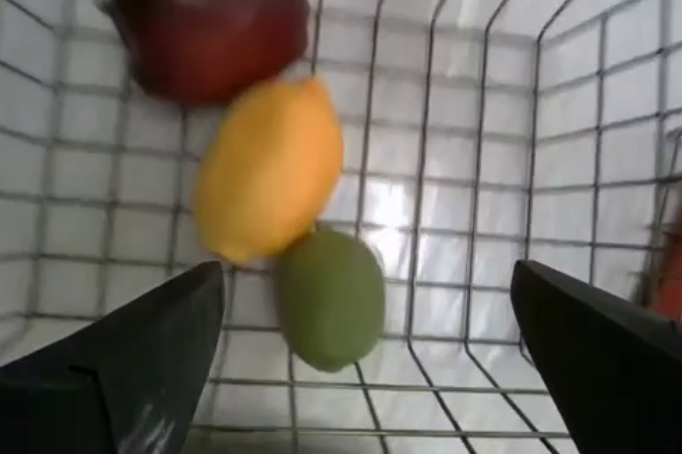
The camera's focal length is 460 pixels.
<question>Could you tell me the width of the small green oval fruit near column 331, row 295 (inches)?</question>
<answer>1.7 inches</answer>
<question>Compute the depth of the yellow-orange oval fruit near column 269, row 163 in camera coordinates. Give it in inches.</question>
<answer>6.5 inches</answer>
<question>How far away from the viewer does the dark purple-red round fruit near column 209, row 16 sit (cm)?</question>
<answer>15.8 centimeters</answer>
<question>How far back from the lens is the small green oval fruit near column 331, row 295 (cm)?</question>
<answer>17.9 centimeters</answer>
